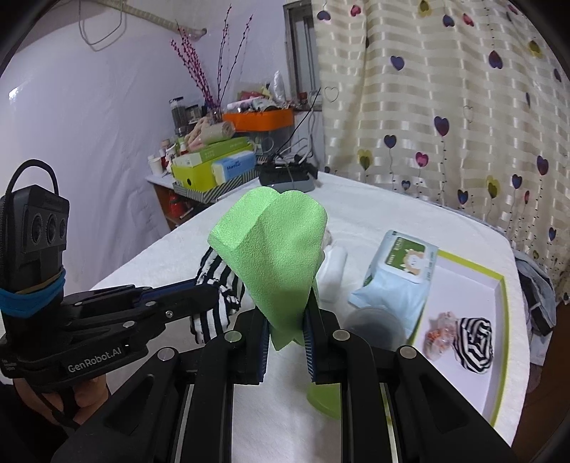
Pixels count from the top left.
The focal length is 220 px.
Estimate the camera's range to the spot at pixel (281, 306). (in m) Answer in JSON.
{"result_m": 0.090}
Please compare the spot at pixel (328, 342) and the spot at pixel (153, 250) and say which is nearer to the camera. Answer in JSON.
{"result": "spot at pixel (328, 342)"}
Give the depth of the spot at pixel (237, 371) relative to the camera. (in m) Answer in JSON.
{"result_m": 0.065}
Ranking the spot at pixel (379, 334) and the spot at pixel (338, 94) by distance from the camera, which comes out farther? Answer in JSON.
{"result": "spot at pixel (338, 94)"}
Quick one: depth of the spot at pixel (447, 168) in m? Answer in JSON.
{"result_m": 0.544}
